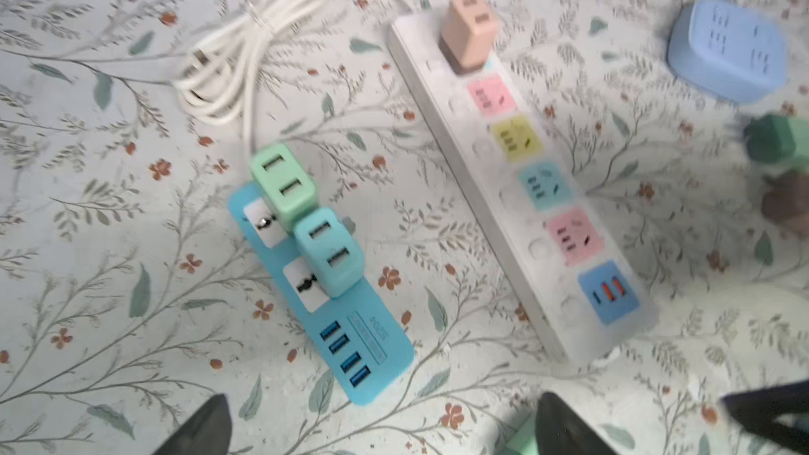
[request] Measuring each object's horizontal distance from the right edge of the image, which is closer, the green cube plug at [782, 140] or the white power strip?
[1] the white power strip [2] the green cube plug
[reply] 2
[request] Which direction, right or left, is a sideways-moving arm going if it passes over the white power strip before the green cube plug?
[1] right [2] left
[reply] 1
[request] Looking from the bottom of the picture upward, is the green cube plug seen later than the white power strip?
[1] no [2] yes
[reply] 2
